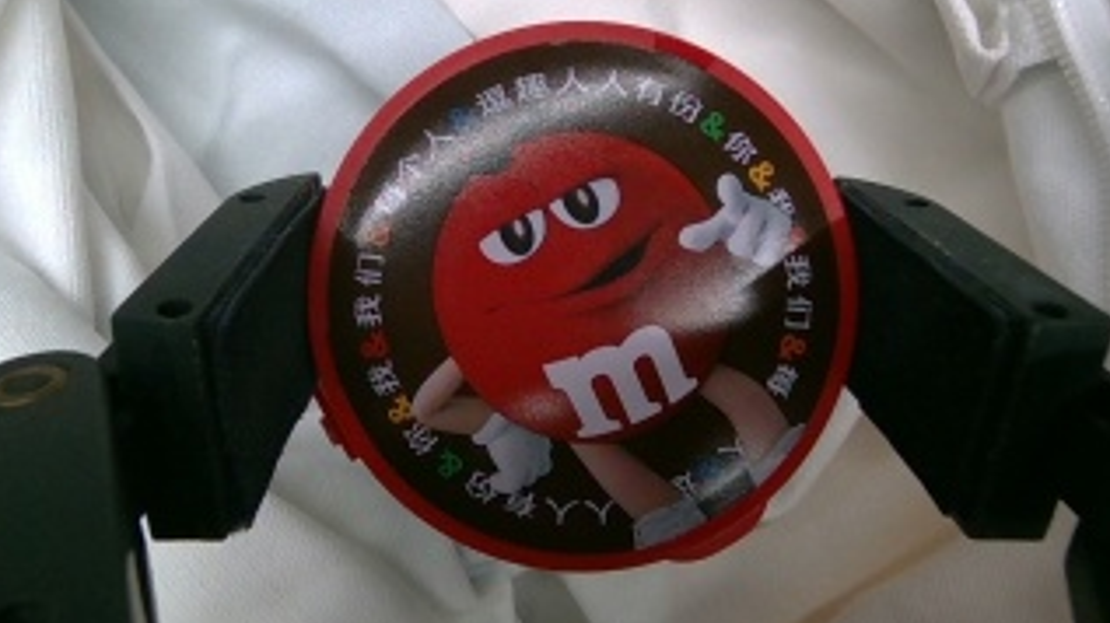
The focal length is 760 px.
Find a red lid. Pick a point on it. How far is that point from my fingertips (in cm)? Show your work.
Where the fingertips would meet: pixel (593, 241), depth ~ 11.2 cm
Red lid: pixel (583, 271), depth ~ 8.2 cm
Forward = object depth - fingertip depth = 8.2 - 11.2 = -3.0 cm
Right of the fingertips ~ -0.4 cm
Down from the fingertips ~ 0.3 cm
Straight-line distance = sqrt(forward**2 + right**2 + down**2) = sqrt((-3.0)**2 + (-0.4)**2 + 0.3**2) = 3.0 cm
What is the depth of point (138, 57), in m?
0.181
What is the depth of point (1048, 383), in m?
0.069
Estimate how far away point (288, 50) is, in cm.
18.1
